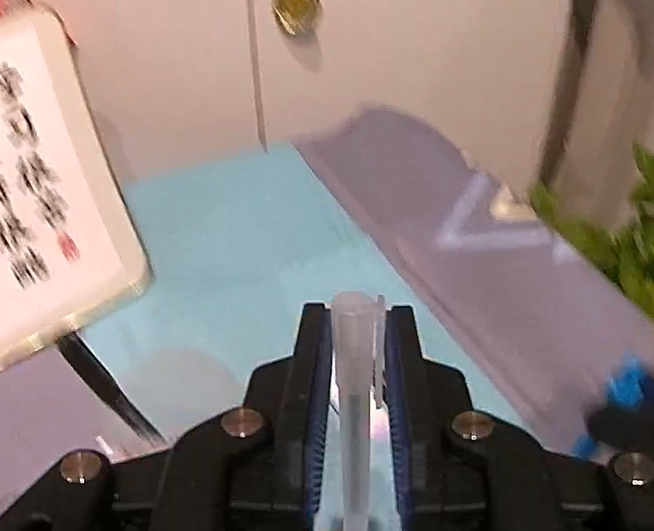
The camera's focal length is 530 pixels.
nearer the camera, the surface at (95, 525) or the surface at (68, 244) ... The surface at (95, 525)
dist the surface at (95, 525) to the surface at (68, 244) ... 35.4 centimeters
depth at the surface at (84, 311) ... 38.7 centimeters
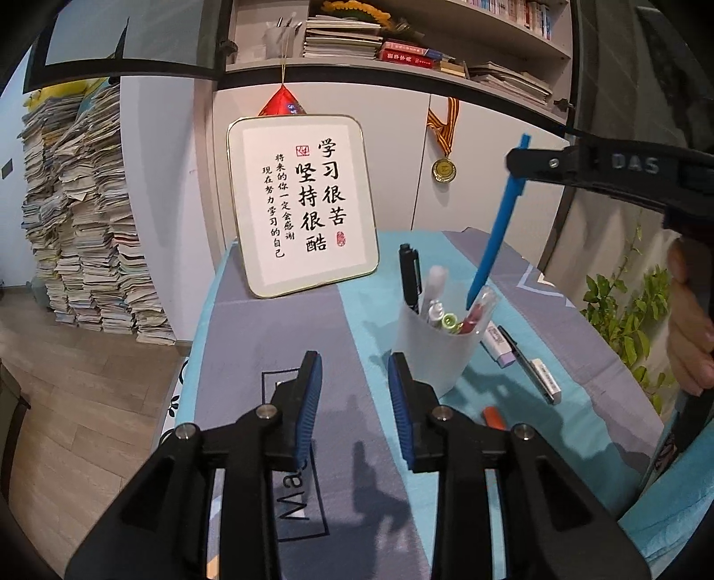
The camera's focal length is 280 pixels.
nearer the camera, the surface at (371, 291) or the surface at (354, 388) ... The surface at (354, 388)
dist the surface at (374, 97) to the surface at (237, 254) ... 45.8 centimeters
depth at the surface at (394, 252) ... 46.2 centimeters
